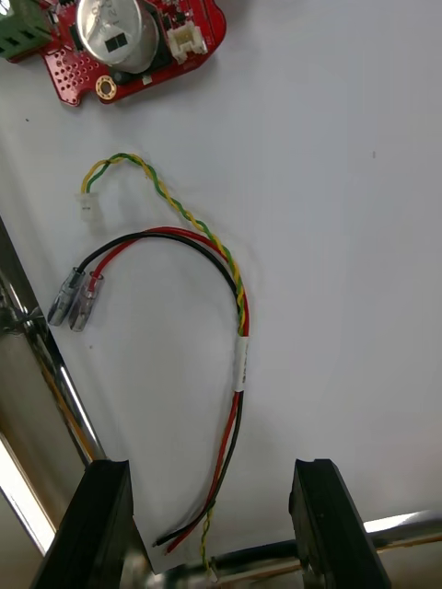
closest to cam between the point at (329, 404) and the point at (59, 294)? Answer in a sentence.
Between the point at (329, 404) and the point at (59, 294), the one that comes first in depth is the point at (59, 294).
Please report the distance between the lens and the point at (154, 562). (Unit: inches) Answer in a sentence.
In this image, the depth of the point at (154, 562) is roughly 7.1 inches.
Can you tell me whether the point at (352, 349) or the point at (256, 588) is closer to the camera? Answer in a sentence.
Measured from the camera, the closer of the point at (352, 349) and the point at (256, 588) is the point at (352, 349).
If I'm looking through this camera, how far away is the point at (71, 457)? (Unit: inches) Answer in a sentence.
The z-distance from the camera to the point at (71, 457) is 5.5 inches.
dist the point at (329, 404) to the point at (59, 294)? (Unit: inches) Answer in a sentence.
A straight line from the point at (329, 404) to the point at (59, 294) would be 4.5 inches long.
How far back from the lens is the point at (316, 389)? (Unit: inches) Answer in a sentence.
Seen from the camera, the point at (316, 389) lies at a depth of 5.8 inches.
